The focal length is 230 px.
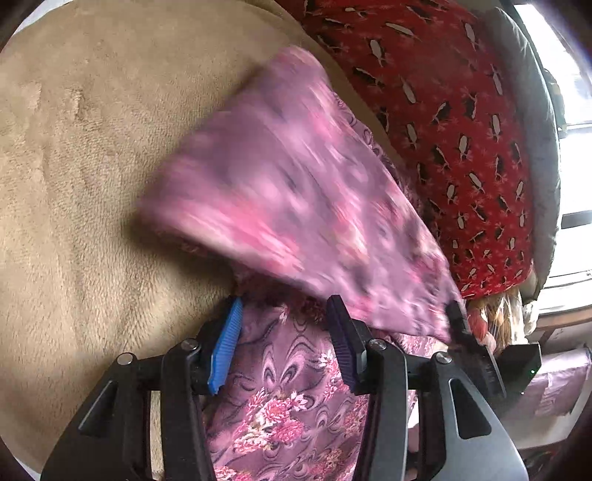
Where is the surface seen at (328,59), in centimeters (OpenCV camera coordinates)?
(5.5, -24.6, 22.7)

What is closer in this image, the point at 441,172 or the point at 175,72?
the point at 175,72

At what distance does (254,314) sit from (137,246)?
0.227 feet

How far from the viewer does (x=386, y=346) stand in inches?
2.93

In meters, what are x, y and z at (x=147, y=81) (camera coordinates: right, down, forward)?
(-0.081, -0.095, 0.088)

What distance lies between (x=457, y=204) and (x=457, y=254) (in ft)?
0.49

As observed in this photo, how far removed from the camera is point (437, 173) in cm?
29.6

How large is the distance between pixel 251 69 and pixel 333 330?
7.38 inches

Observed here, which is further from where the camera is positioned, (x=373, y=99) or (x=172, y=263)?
(x=373, y=99)

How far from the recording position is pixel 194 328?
100mm

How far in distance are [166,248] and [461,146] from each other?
36.4 centimetres

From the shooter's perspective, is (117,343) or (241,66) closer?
(117,343)

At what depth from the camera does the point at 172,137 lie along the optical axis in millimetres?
101

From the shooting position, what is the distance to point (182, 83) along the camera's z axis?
4.00 inches

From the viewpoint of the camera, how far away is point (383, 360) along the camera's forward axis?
0.07m

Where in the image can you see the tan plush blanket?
(74, 185)

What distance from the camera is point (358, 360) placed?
2.84 inches

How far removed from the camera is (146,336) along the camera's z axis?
8.2 cm
